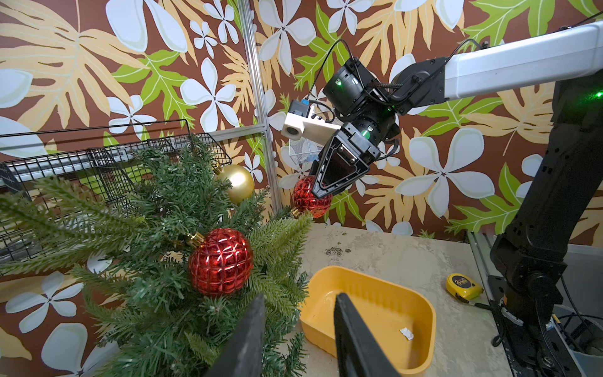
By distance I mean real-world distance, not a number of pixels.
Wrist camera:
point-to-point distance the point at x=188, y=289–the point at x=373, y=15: 76 cm
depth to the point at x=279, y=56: 80 cm
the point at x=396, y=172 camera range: 72 cm
